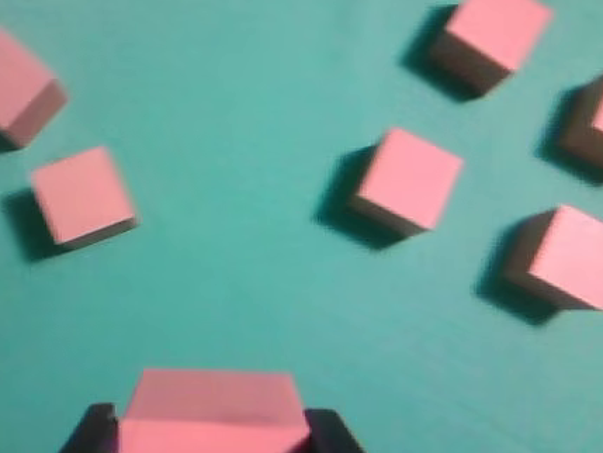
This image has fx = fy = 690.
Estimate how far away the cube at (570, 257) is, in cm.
27.2
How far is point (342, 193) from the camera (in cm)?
28.8
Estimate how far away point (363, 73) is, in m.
0.293
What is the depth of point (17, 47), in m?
0.260
